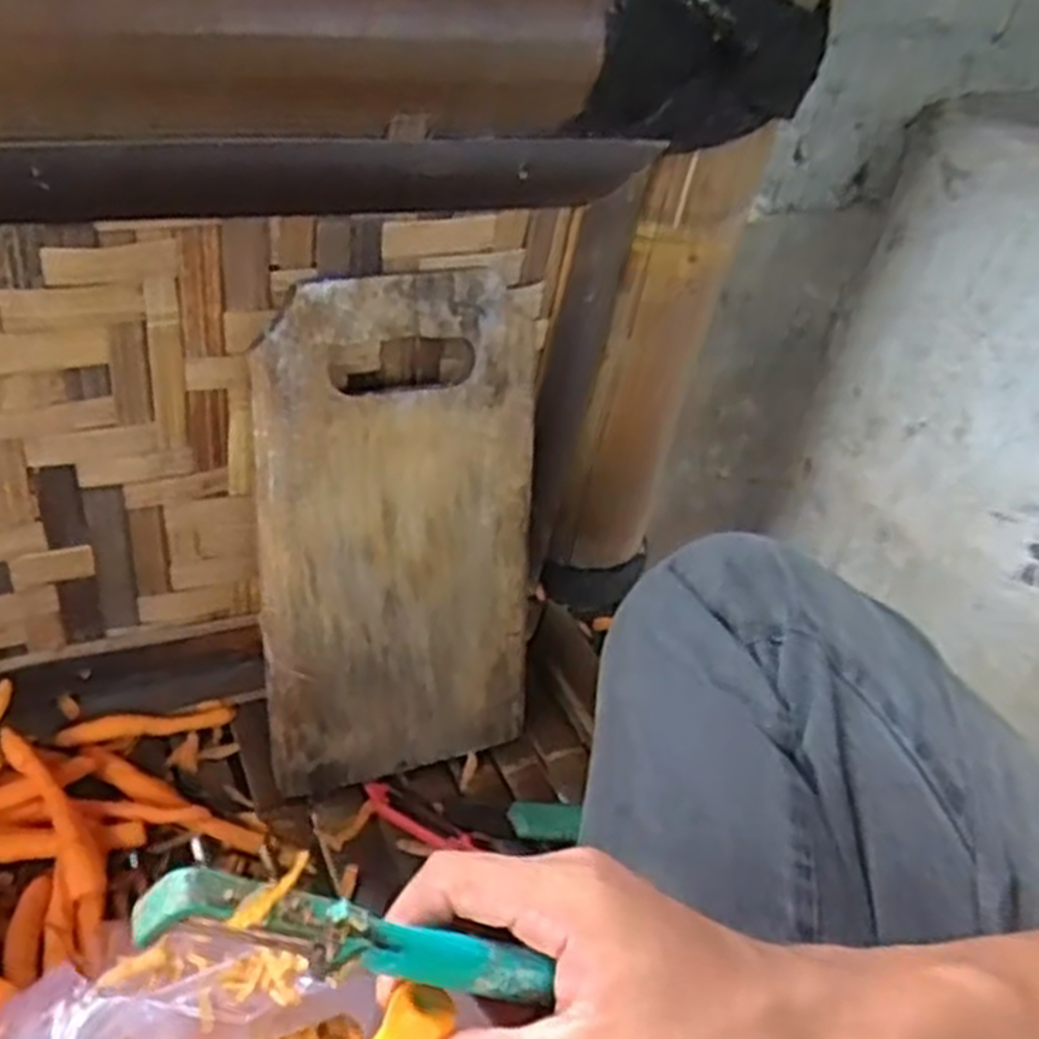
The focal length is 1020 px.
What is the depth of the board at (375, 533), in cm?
55.1
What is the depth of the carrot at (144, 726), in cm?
60.8
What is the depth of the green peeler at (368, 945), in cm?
28.0
